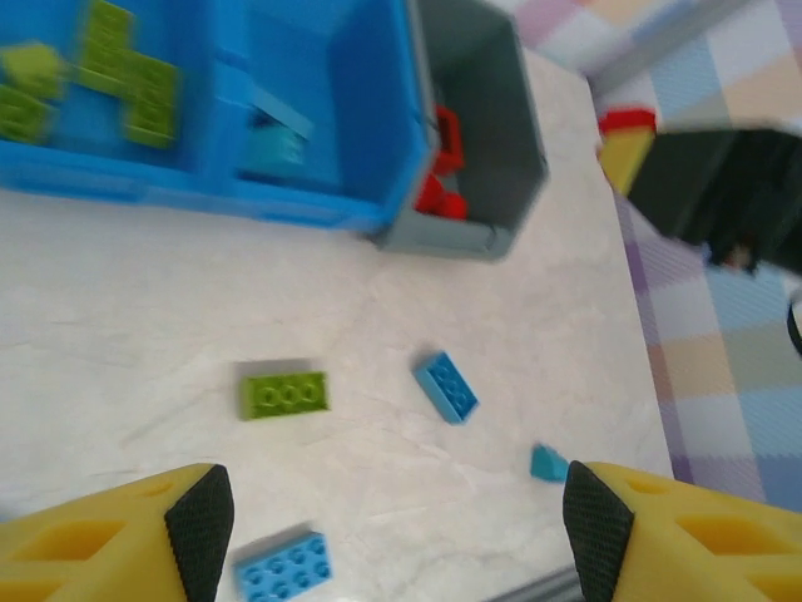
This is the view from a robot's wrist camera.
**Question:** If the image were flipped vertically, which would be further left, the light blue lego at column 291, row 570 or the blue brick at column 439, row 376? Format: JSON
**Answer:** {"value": "the light blue lego"}

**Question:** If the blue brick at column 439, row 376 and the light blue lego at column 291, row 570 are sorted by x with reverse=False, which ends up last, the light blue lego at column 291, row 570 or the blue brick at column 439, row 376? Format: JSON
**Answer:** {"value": "the blue brick"}

